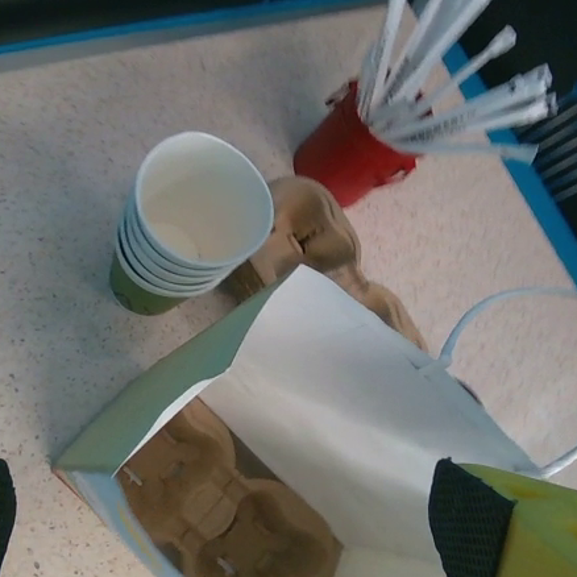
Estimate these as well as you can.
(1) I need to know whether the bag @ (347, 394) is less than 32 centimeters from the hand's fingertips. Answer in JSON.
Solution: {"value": true}
